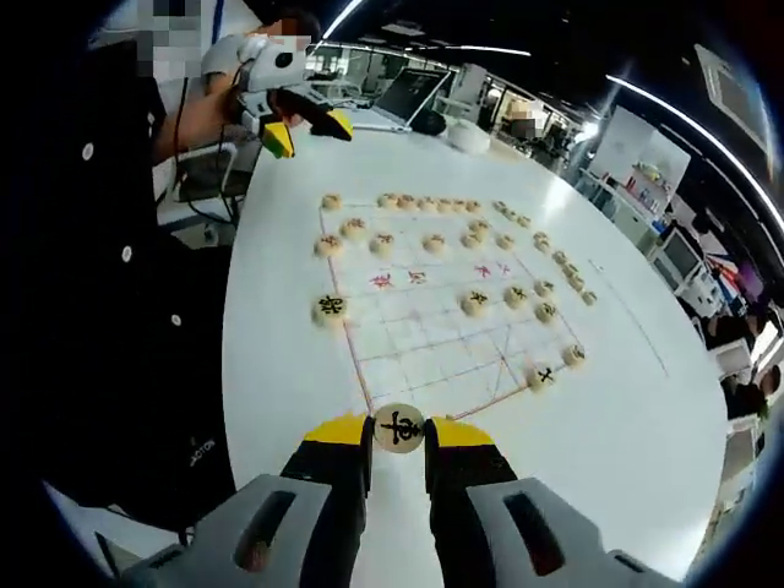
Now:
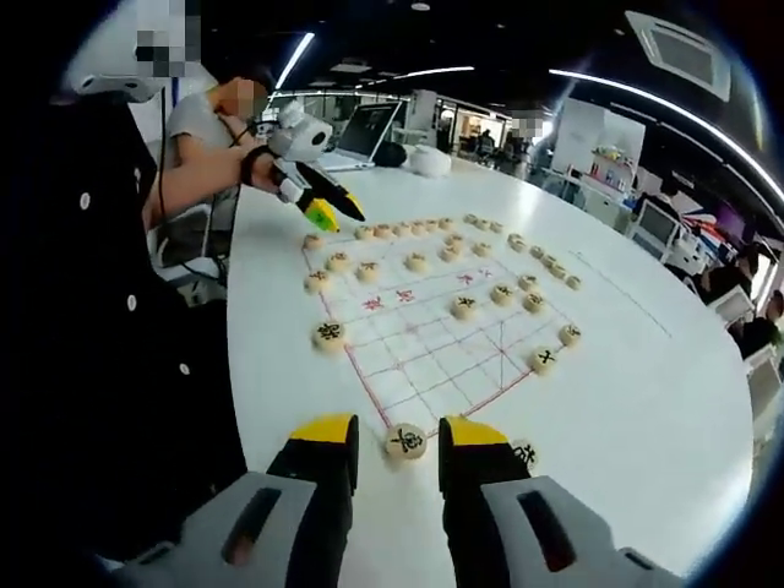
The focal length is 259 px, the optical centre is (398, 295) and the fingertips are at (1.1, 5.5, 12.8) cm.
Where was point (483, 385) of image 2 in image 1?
[477, 391]
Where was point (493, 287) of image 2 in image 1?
[508, 286]
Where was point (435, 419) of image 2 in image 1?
[422, 418]
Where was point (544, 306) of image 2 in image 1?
[555, 319]
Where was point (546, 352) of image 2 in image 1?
[547, 369]
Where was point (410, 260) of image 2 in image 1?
[430, 240]
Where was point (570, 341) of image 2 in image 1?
[573, 361]
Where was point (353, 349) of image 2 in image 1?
[352, 329]
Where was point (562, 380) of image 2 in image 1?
[558, 399]
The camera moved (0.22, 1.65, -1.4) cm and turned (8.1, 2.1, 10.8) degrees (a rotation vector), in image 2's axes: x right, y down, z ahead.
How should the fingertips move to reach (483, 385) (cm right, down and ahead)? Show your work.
In image 1: (477, 391)
Lens distortion: small
With the camera's turn undone = (477, 391) rotated by (-8.1, -2.1, -10.8) degrees = (492, 417)
Parallax in y = 417 − 385 = 32 px
Pixels from centre = 417 − 295 = 122 px
Depth = (focal length × move down − pixels from centre × move ahead) ÷ parallax = (259 × 1.65 − 122 × (-1.4)) ÷ 32 = (427.35 − (-170.8)) ÷ 32 = 598.15 ÷ 32 = 18.7 cm
Right of the camera ≈ 6.6 cm
Down from the camera ≈ 7.0 cm
From the fingertips = (right, down, depth) − fingertips = (6.6, 7.0, 18.7) − (1.1, 5.5, 12.8) = (5.5, 1.5, 5.9) cm
Between the fingers? no
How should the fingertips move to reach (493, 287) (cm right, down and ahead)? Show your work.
In image 1: (508, 286)
Lens distortion: too large to triangulate
Depth ≈ 30.2 cm
Right of the camera ≈ 11.5 cm
Down from the camera ≈ -1.1 cm
From the fingertips = (right, down, depth) − fingertips = (11.5, -1.1, 30.2) − (1.1, 5.5, 12.8) = (10.4, -6.6, 17.4) cm
Between the fingers? no
